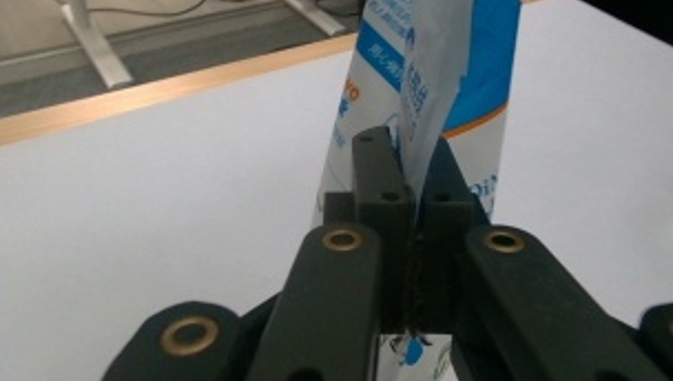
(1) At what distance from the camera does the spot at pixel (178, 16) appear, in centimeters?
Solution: Approximately 176.5 cm
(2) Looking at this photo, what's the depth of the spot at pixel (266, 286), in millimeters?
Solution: Approximately 238 mm
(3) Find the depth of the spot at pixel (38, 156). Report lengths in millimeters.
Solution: Approximately 279 mm
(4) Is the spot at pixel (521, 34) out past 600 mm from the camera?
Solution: No
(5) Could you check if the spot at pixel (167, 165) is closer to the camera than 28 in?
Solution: Yes
